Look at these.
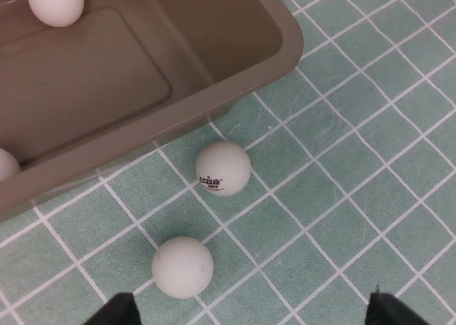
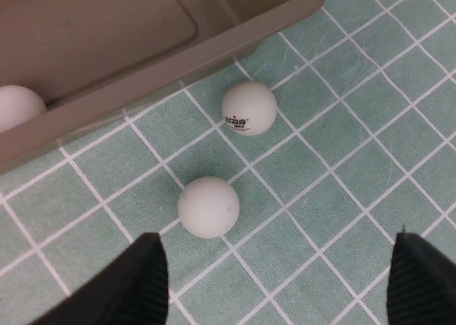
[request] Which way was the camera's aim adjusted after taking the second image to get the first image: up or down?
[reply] up
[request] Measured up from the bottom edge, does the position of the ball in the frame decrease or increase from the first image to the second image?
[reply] increase
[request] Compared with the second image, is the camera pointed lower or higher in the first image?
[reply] higher
